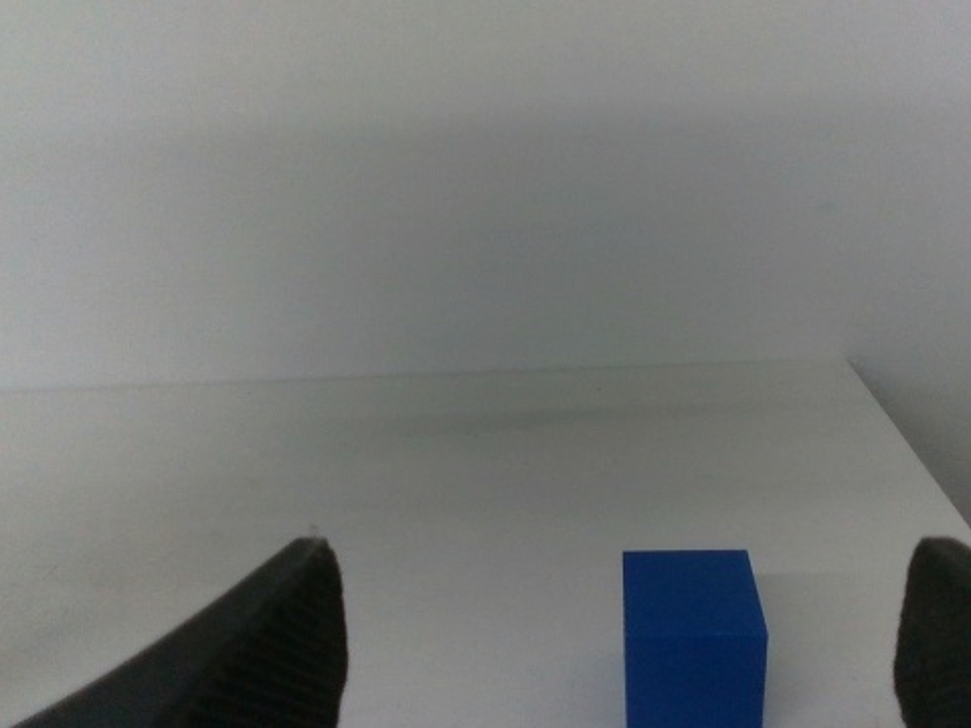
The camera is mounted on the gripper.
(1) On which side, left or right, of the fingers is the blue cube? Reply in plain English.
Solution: My answer: right.
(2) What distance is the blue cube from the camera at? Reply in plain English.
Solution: I'd say 32.5 cm.
